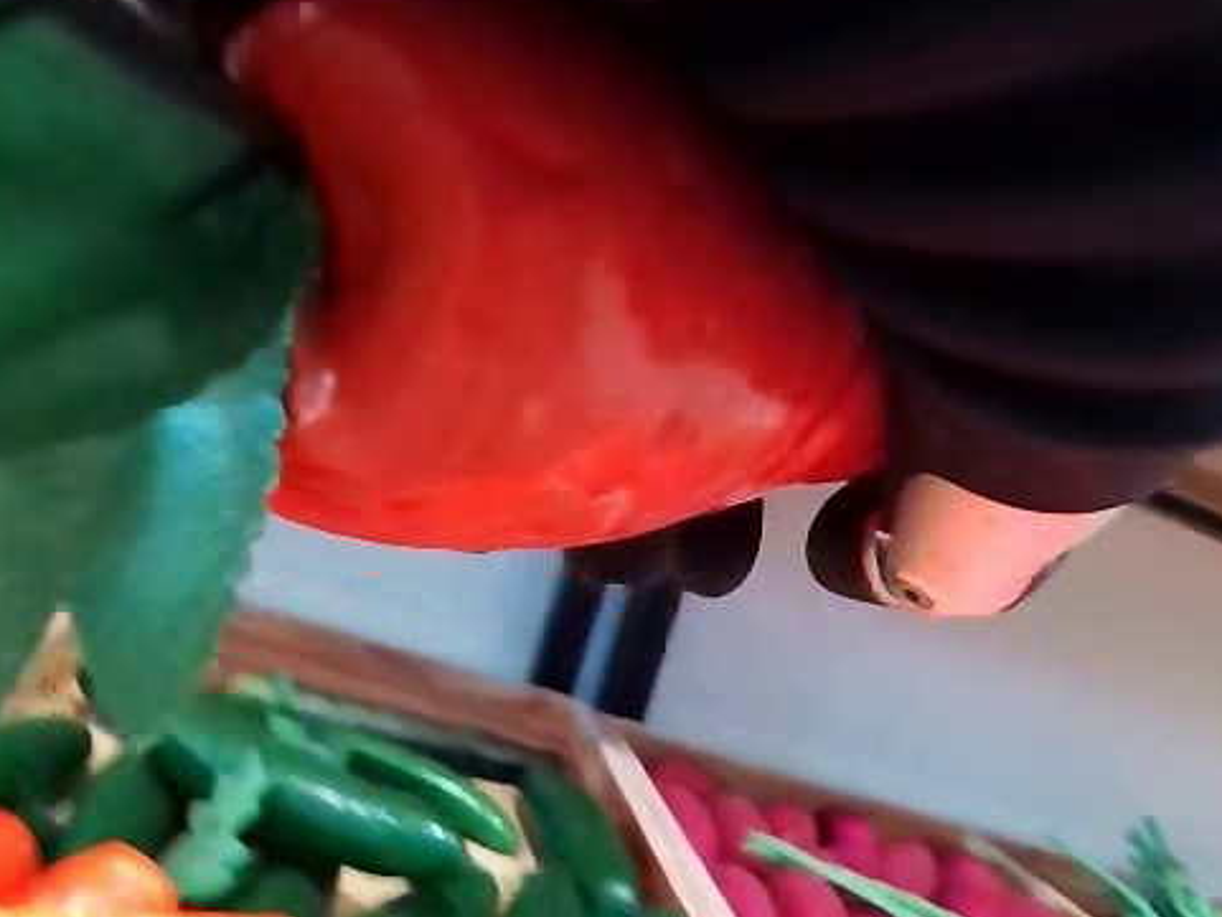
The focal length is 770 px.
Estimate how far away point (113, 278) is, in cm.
5.7
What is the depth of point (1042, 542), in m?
0.097
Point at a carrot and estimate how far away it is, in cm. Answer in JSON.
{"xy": [544, 301], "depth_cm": 7.3}
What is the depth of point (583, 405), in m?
0.078
